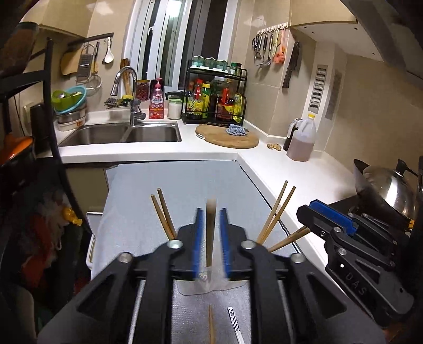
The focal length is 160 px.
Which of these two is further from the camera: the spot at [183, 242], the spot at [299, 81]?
The spot at [299, 81].

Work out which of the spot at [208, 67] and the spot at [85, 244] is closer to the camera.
The spot at [85, 244].

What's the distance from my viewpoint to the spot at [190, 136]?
31.4 inches.

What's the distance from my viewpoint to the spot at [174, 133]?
33.9 inches.

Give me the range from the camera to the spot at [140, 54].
34.2 inches.

